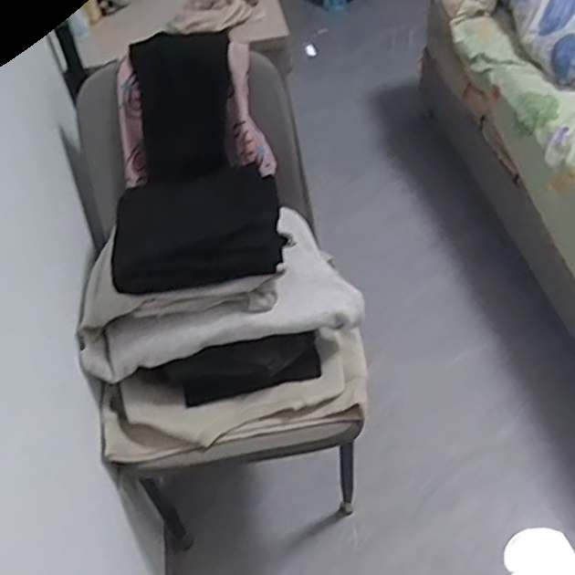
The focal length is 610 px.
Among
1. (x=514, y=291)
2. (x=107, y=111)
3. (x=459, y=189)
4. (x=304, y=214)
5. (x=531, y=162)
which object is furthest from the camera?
(x=459, y=189)

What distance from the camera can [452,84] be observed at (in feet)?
5.740

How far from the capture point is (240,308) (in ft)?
3.031

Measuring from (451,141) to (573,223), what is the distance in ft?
2.215

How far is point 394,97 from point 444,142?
0.787ft

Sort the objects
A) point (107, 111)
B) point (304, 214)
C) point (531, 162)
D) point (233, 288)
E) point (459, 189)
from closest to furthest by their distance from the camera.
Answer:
point (233, 288) < point (107, 111) < point (304, 214) < point (531, 162) < point (459, 189)

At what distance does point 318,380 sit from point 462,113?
103.0 cm

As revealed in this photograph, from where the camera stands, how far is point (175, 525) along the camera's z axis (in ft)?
3.892

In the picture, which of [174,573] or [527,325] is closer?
[174,573]

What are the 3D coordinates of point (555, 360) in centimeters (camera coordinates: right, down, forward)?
(62.3, 17.1, 142.2)

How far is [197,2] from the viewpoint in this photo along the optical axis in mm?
1159

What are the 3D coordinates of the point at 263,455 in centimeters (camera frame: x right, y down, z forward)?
(-3.9, 27.2, 98.8)

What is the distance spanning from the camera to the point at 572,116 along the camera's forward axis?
1.356 m

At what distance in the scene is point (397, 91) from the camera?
1.994 meters

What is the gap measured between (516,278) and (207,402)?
3.110 feet

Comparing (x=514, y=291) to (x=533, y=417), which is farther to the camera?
(x=514, y=291)

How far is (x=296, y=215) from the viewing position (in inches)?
42.72

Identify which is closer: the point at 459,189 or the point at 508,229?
the point at 508,229

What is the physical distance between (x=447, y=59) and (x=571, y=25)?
15.14 inches

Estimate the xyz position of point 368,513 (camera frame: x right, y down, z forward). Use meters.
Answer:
(0.162, 0.453, 1.227)

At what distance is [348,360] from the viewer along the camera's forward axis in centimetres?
101.4

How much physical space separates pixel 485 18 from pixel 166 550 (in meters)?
1.531

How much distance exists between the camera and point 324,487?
50.20 inches
